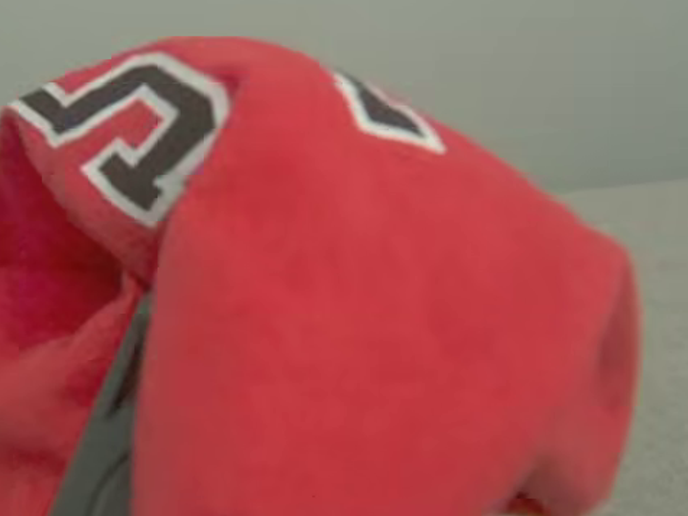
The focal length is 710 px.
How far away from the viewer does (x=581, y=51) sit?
85.3cm

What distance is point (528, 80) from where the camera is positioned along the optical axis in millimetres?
834

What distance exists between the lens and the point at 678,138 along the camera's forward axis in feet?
3.56

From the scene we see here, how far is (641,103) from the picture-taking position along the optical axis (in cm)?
97.8

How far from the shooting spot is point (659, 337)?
0.30m

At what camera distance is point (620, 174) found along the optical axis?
104.9 centimetres

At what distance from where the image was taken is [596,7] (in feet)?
2.70

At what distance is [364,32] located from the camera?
26.67 inches

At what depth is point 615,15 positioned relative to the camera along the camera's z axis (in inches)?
33.39
